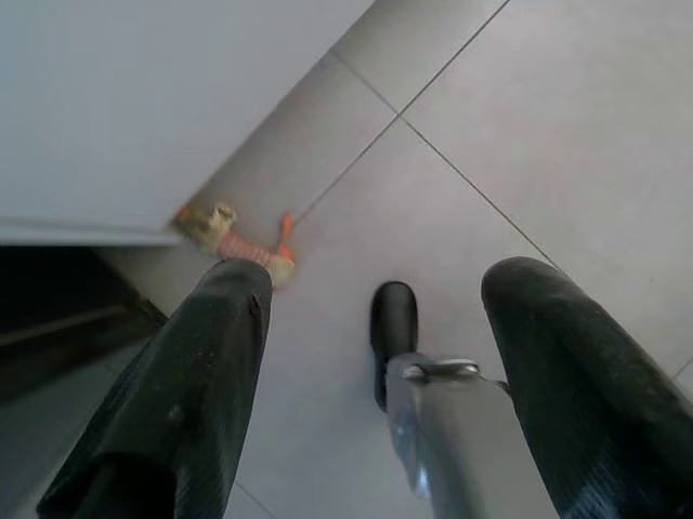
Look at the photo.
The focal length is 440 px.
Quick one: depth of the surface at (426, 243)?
~25.3 inches
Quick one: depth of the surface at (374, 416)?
~25.8 inches
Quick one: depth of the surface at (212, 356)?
~2.5 inches
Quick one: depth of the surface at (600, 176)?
~24.6 inches
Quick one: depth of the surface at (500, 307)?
~3.8 inches
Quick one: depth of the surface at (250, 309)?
~3.3 inches
